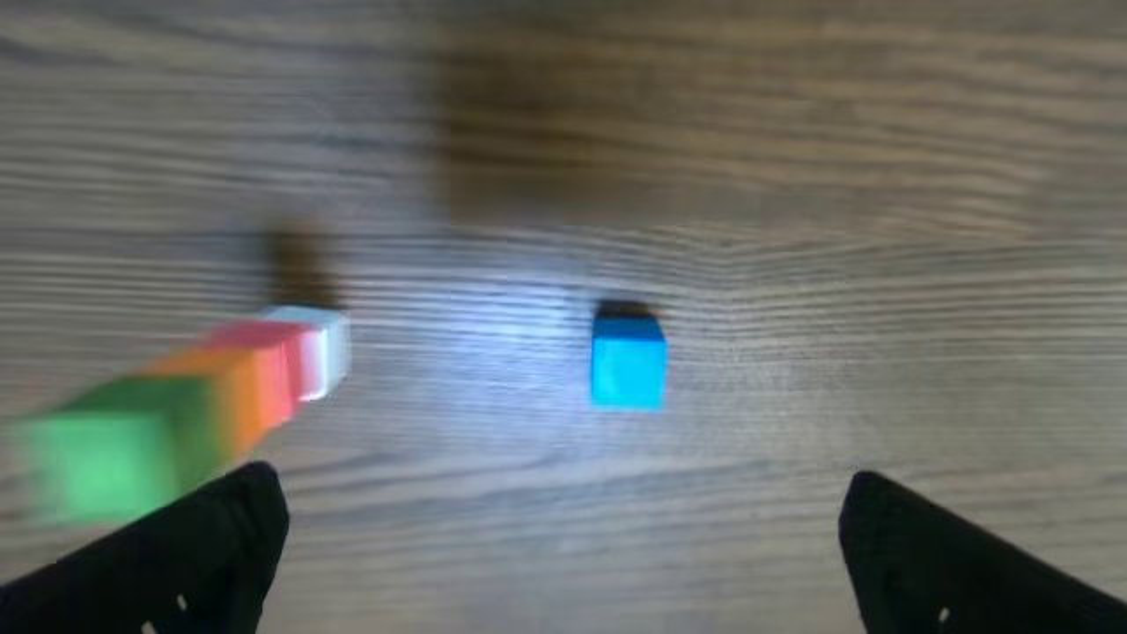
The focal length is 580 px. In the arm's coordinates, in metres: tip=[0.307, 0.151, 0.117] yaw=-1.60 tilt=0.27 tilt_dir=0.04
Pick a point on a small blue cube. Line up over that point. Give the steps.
Small blue cube: pixel (627, 342)
Spot straight below the gripper: (571, 324)
Gap right in the picture ≈ 0.020 m
Gap up in the picture ≈ 0.001 m
Picture right, in the arm's axes = (cos(yaw), sin(yaw)) = (cos(-1.60), sin(-1.60)) = (-0.029, -1.000)
Picture up, in the arm's axes = (-sin(yaw), cos(yaw)) = (1.000, -0.029)
Move = gap right × picture right + gap up × picture up = 0.020 × (-0.029, -1.000) + 0.001 × (1.000, -0.029) = (0.000, -0.020) m
Target = tip + move = (0.307, 0.151) + (0.000, -0.020) = (0.307, 0.131) m
Distance to move = √(0.000² + (-0.020)²) = 0.02000 m
Already lined up (within 0.02 m)? 0.02000 ≥ 0.02, so no
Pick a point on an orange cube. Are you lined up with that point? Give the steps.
Orange cube: pixel (229, 367)
Spot straight below the gripper: (571, 324)
Gap right in the picture ≈ -0.093 m
Gap up in the picture ≈ 0.002 m
Picture right, in the arm's axes = (cos(yaw), sin(yaw)) = (cos(-1.60), sin(-1.60)) = (-0.029, -1.000)
Picture up, in the arm's axes = (-sin(yaw), cos(yaw)) = (1.000, -0.029)
Move = gap right × picture right + gap up × picture up = -0.093 × (-0.029, -1.000) + 0.002 × (1.000, -0.029) = (0.005, 0.093) m
Target = tip + move = (0.307, 0.151) + (0.005, 0.093) = (0.312, 0.244) m
Distance to move = √(0.005² + 0.093²) = 0.093 m
Lined up (within 0.02 m)? 0.093 ≥ 0.02, so no
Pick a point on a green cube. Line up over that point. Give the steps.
Green cube: pixel (127, 449)
Spot straight below the gripper: (571, 324)
Gap right in the picture ≈ -0.097 m
Gap up in the picture ≈ -0.006 m
Picture right, in the arm's axes = (cos(yaw), sin(yaw)) = (cos(-1.60), sin(-1.60)) = (-0.029, -1.000)
Picture up, in the arm's axes = (-sin(yaw), cos(yaw)) = (1.000, -0.029)
Move = gap right × picture right + gap up × picture up = -0.097 × (-0.029, -1.000) + (-0.006) × (1.000, -0.029) = (-0.003, 0.097) m
Target = tip + move = (0.307, 0.151) + (-0.003, 0.097) = (0.304, 0.248) m
Distance to move = √((-0.003)² + 0.097²) = 0.097 m
Already lined up (within 0.02 m)? 0.097 ≥ 0.02, so no
